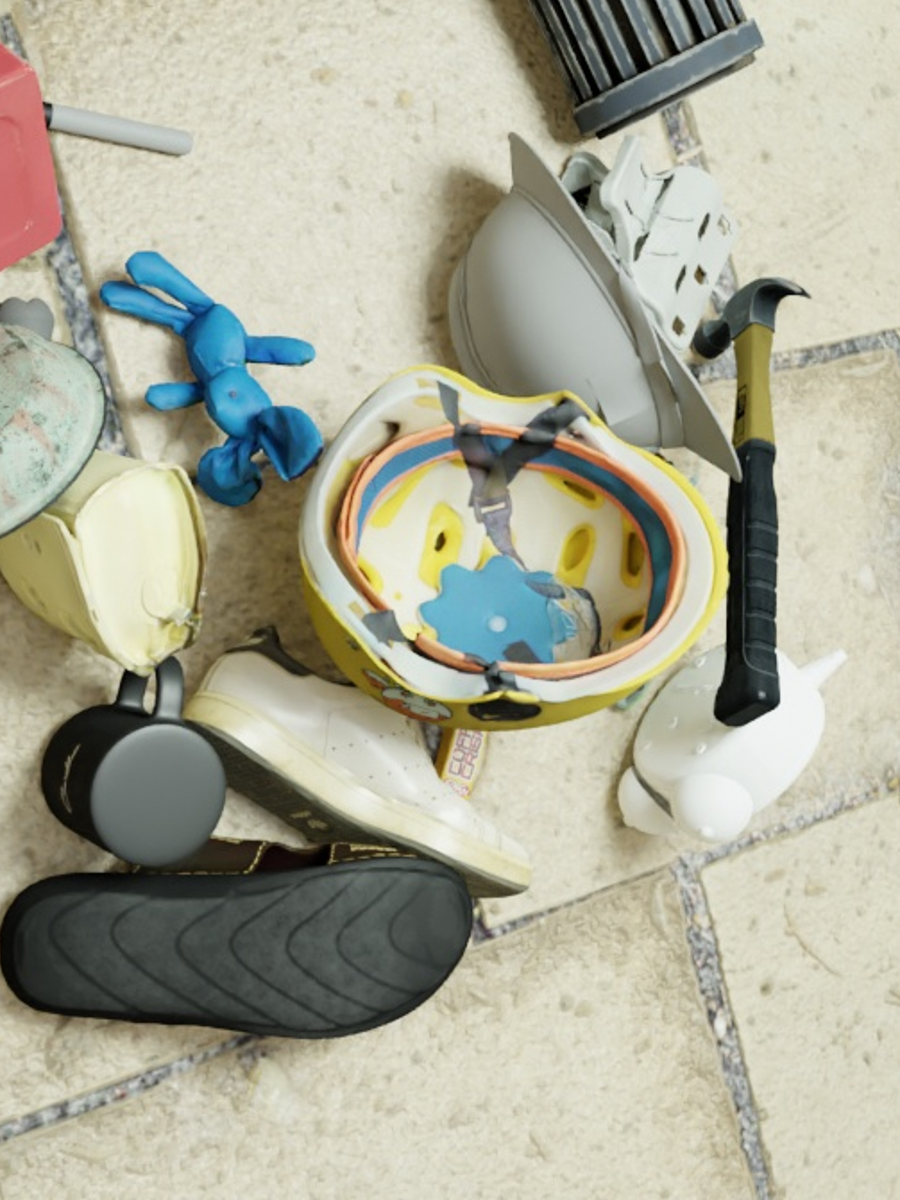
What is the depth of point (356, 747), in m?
0.956
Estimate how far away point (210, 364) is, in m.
0.946
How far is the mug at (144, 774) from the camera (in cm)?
91.1
